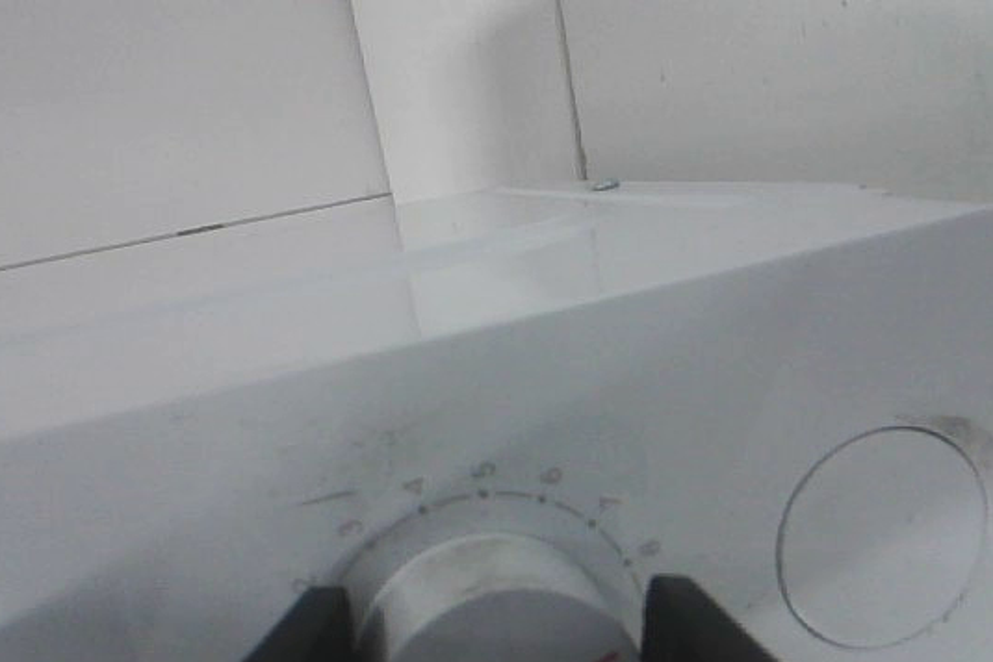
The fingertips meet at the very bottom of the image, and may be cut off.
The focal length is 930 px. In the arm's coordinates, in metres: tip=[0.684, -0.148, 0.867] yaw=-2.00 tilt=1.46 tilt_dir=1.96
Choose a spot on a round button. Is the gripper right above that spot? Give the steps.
Round button: at (880, 536)
Where the gripper would land: (482, 653)
Offset right in the image ~ -0.009 m (measured in the arm's xy plane; from this camera angle, the point appears right of the landing spot)
Offset up in the image ~ -0.010 m (measured in the arm's xy plane; from this camera angle, the point appears above the landing spot)
Image right, in the arm's axes = (cos(yaw), sin(yaw)) = (cos(-2.00), sin(-2.00)) = (-0.416, -0.909)
Image up, in the arm's axes = (-sin(yaw), cos(yaw)) = (0.909, -0.416)
Move = offset right * image right + offset up * image up = -0.009 * (-0.416, -0.909) + (-0.010) * (0.909, -0.416) = (-0.005, 0.012) m
Target = tip + move = (0.684, -0.148) + (-0.005, 0.012) = (0.679, -0.136) m
Length of the move = sqrt((-0.005)**2 + 0.012**2) = 0.013 m
Lined up (within 0.02 m)? 0.013 < 0.02, so yes
